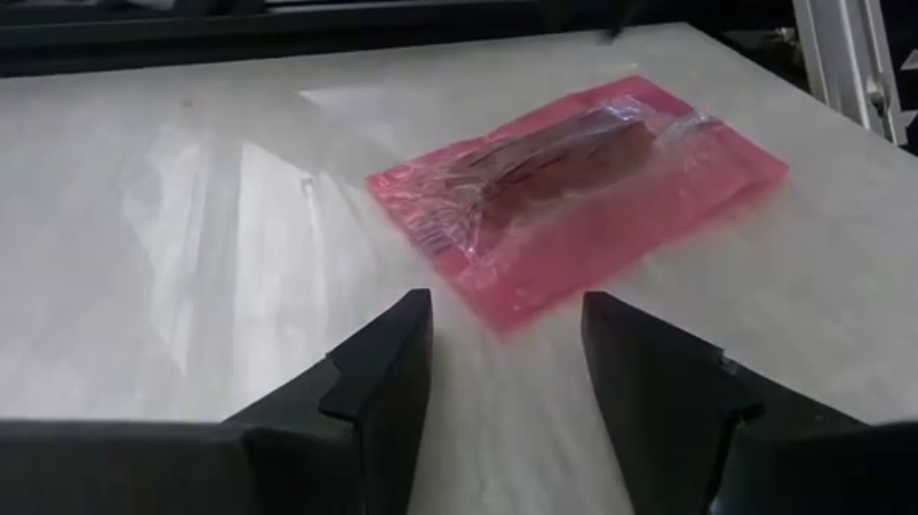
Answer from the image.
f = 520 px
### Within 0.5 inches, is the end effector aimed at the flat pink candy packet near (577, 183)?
No

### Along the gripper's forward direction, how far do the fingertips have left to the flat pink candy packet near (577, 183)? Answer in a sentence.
Looking down the gripper's axis, the fingertips are behind the flat pink candy packet near (577, 183) by 2.2 inches.

